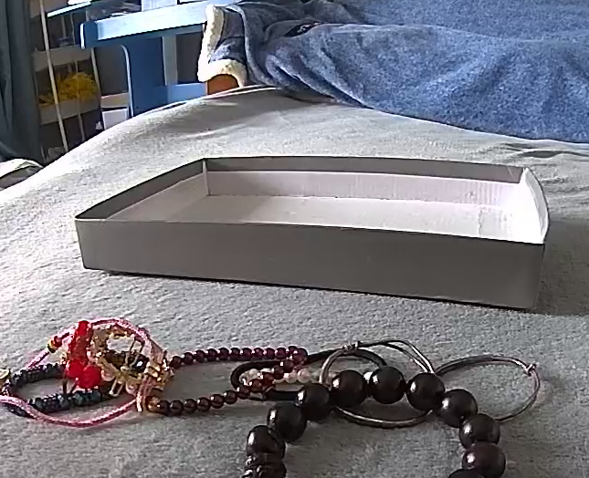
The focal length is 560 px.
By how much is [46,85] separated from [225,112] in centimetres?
156.6

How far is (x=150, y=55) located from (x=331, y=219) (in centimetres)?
187.9

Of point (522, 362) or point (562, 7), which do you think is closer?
point (522, 362)

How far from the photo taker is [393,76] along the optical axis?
107.9 cm

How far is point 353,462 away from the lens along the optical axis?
0.18m

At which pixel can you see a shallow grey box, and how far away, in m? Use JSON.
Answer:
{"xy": [313, 258], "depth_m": 0.305}

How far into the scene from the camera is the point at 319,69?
112.6 cm

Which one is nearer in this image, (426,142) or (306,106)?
(426,142)

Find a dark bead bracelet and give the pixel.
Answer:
[376, 458]

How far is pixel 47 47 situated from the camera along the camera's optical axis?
2076 mm

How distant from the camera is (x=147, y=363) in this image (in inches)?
8.94

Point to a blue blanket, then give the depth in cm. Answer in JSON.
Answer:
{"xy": [558, 64], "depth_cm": 92.5}

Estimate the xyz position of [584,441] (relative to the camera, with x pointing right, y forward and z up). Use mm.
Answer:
(105, 174, -71)

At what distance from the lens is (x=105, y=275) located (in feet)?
1.19

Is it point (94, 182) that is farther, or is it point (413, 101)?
point (413, 101)

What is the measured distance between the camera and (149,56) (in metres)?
2.07

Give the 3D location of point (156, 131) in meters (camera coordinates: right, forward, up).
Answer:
(-0.207, 0.819, 0.164)

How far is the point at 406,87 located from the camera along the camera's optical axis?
106.3cm

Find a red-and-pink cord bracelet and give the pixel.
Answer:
(83,374)

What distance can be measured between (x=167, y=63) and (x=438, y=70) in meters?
1.42

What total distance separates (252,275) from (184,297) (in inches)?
1.61

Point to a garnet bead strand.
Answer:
(229, 374)
